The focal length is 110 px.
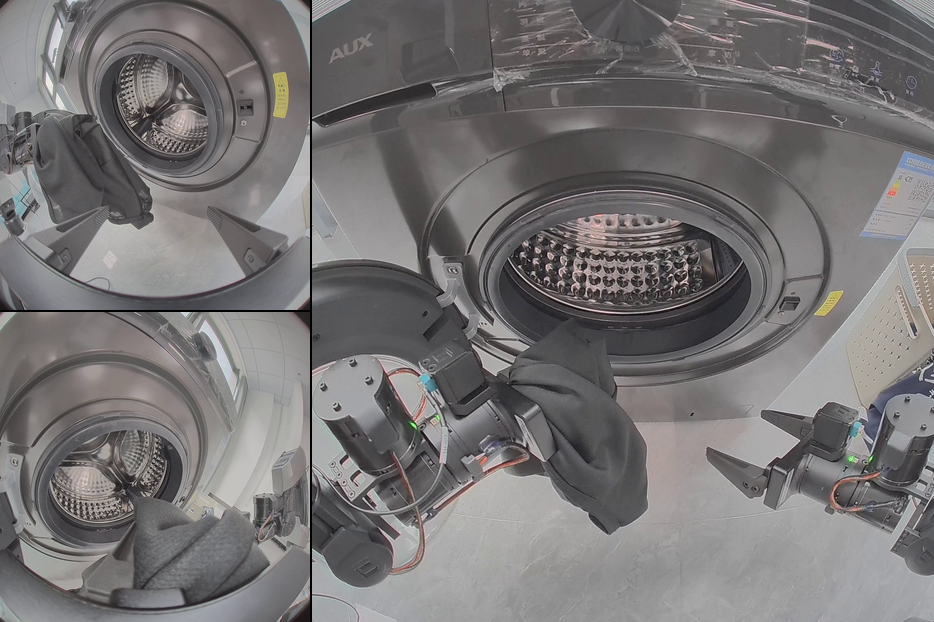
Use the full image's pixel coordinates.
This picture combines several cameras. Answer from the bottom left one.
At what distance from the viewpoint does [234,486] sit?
1.81 metres

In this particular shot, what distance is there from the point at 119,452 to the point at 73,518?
1.005ft

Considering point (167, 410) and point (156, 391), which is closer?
point (156, 391)

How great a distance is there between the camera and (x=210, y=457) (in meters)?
0.29

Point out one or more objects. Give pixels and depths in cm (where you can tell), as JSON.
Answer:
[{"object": "dark cloth", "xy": [191, 550]}, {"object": "drum", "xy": [102, 481], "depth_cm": 45.5}]

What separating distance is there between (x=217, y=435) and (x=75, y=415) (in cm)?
31.5

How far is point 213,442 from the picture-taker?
0.27m

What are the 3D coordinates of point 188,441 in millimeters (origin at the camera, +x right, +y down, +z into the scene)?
(72, -55, 217)

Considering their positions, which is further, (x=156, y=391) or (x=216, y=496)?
(x=216, y=496)

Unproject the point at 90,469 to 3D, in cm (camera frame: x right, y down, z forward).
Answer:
(-27.1, 0.9, 39.0)

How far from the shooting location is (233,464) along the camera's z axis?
1837mm

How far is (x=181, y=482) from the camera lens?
0.27m

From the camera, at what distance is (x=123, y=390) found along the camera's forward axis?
0.10m

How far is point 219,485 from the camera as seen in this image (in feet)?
6.57

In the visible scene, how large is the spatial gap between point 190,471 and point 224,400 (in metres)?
0.20

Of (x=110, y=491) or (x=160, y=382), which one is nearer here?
(x=160, y=382)

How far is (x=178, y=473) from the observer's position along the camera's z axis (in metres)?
0.26

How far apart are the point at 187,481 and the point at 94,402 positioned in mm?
286
